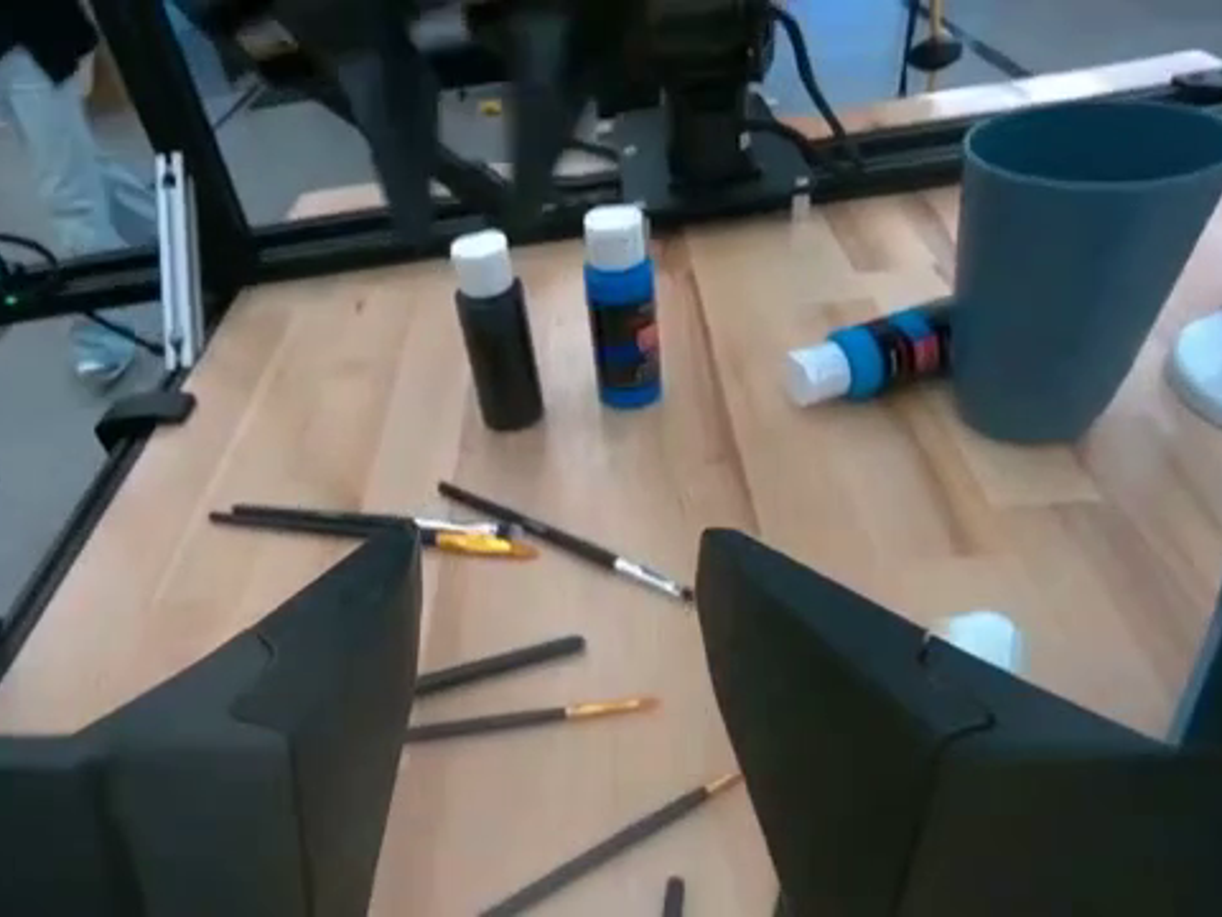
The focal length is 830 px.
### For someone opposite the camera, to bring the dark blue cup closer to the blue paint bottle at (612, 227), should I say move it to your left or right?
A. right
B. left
A

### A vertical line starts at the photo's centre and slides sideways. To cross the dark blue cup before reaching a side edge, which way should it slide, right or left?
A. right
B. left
A

